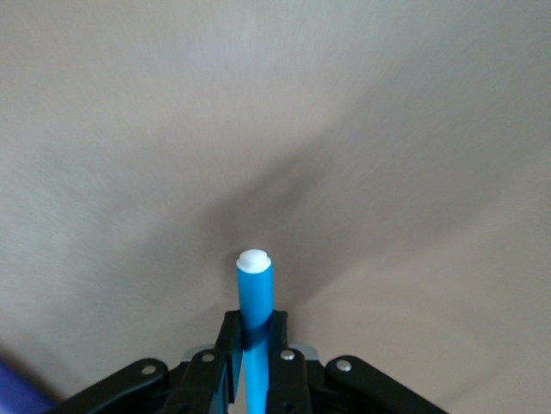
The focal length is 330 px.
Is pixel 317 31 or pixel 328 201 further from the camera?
pixel 328 201

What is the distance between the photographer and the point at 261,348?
0.507ft

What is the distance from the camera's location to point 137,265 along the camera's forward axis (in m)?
0.164

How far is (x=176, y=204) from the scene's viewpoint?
156 millimetres

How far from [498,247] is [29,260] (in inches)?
9.53

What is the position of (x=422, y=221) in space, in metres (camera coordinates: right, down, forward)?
(0.075, 0.007, 0.173)

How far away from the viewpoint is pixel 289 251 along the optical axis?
170 mm

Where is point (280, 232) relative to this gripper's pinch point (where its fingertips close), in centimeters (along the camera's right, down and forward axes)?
(1.2, -4.8, 0.3)

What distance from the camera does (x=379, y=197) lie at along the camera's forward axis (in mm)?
166

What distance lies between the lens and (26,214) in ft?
0.490

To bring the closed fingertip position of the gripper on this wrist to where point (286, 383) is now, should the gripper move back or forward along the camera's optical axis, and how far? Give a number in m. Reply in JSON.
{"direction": "back", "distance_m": 0.066}

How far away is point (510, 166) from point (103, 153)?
0.196m

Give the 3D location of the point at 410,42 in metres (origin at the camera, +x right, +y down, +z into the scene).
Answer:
(0.058, -0.072, 0.144)

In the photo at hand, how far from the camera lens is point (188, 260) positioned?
6.53 inches

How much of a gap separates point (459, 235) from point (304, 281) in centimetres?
8.7

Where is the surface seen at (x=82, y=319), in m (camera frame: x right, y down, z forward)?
(-0.101, 0.057, 0.170)

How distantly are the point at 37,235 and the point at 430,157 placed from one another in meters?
0.190

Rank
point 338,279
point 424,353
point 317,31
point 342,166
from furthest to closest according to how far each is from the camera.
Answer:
1. point 424,353
2. point 338,279
3. point 342,166
4. point 317,31

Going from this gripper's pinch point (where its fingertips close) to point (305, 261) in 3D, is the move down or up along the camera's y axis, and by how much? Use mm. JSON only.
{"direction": "up", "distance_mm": 32}

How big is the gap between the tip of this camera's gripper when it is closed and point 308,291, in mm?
35

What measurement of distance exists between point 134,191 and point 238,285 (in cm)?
6.4

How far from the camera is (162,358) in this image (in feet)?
0.601

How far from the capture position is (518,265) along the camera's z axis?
7.46 inches

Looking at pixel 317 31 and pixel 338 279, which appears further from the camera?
pixel 338 279

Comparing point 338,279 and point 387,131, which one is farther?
point 338,279

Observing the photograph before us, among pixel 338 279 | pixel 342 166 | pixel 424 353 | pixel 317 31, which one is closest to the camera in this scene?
pixel 317 31

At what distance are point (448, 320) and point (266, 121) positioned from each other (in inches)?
6.20
